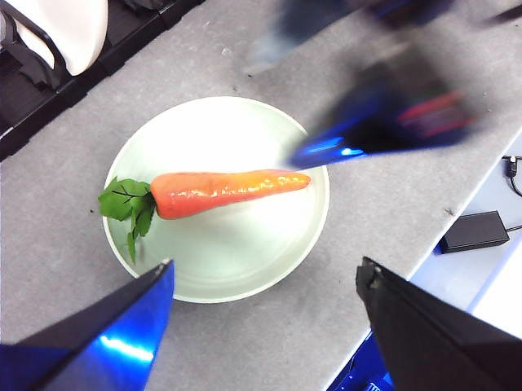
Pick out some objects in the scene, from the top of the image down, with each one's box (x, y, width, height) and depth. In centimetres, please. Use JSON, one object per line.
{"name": "black dish rack", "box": [0, 0, 204, 161], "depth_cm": 39.9}
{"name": "white bowl", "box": [7, 0, 101, 76], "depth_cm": 37.7}
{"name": "light green plate", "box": [104, 97, 226, 206], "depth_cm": 32.7}
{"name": "orange carrot", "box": [150, 169, 161, 50], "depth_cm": 30.9}
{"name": "black power adapter", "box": [440, 211, 69, 42], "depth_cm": 109.3}

